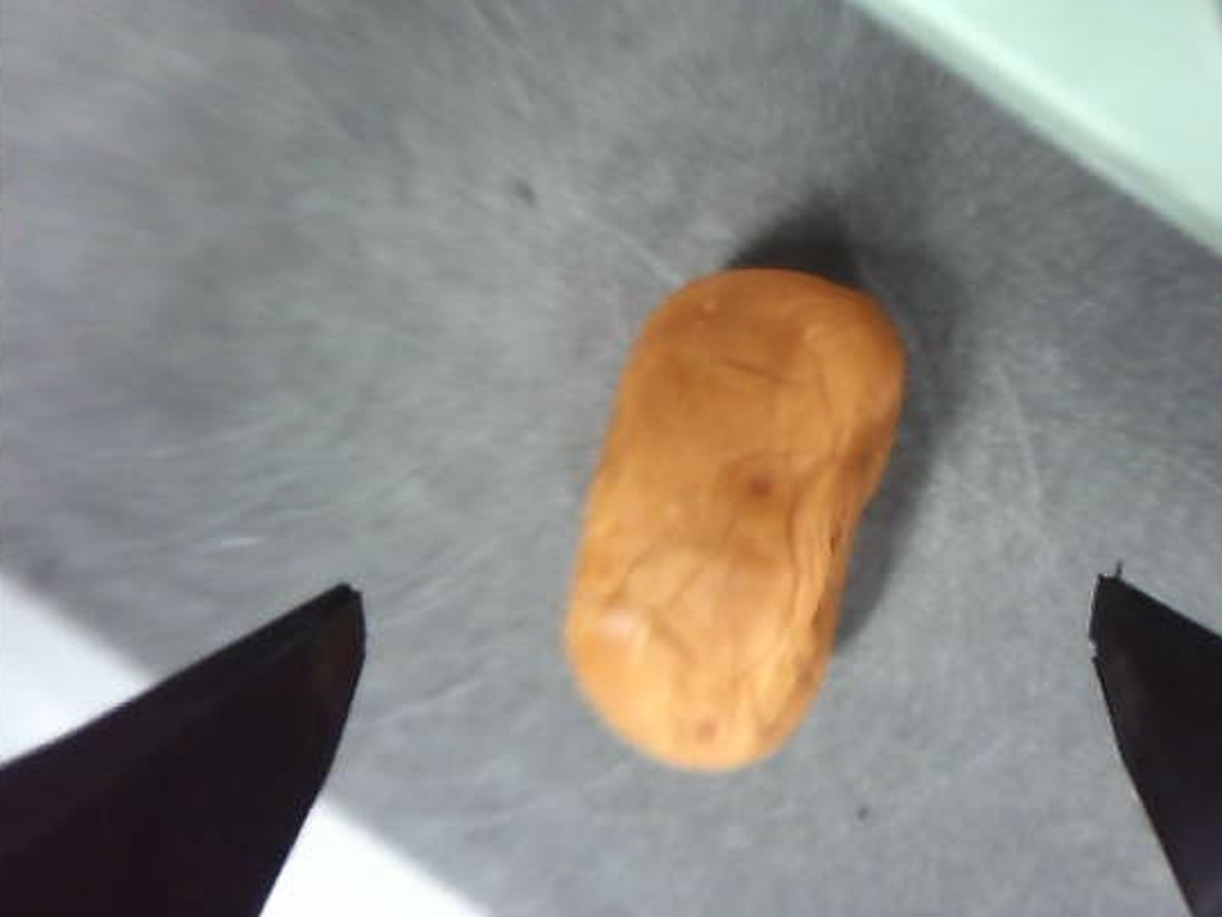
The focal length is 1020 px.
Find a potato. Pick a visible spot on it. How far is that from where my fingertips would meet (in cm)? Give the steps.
Where the fingertips would meet: pixel (735, 616), depth ≈ 12.3 cm
Potato: pixel (737, 513), depth ≈ 16.3 cm
Forward = object depth - fingertip depth = 16.3 - 12.3 = 4.0 cm
Right of the fingertips ≈ 0.1 cm
Down from the fingertips ≈ -0.7 cm
Distance = √(forward² + right² + down²) = √(4.0² + 0.1² + (-0.7)²) = 4.1 cm
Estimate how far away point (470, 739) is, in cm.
23.0
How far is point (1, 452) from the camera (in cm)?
23.3
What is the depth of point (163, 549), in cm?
23.2
